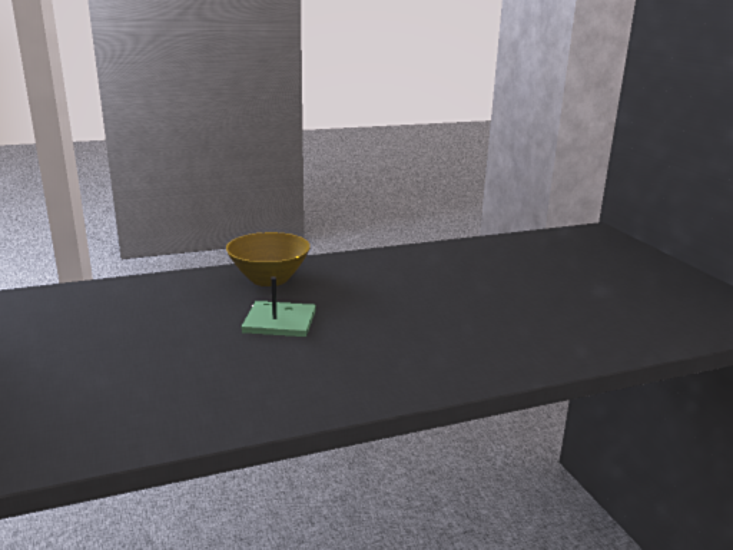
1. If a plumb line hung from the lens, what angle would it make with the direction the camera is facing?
~67°
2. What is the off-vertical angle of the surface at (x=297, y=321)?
~90°
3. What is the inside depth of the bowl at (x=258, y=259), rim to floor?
~0.059 meters
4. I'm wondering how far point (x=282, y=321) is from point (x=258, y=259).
~0.227 meters
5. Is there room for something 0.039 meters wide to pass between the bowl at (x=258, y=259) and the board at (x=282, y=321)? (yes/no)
Yes
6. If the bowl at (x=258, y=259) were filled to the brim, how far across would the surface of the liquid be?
~0.136 meters
